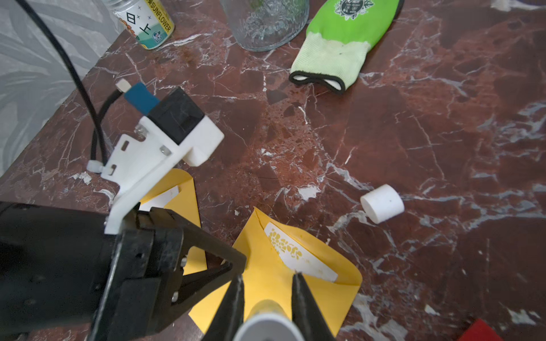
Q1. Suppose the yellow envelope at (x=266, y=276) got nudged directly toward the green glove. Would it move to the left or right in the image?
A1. right

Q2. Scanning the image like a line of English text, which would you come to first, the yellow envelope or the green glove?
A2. the yellow envelope

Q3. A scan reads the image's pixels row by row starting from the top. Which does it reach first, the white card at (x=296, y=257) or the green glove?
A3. the green glove

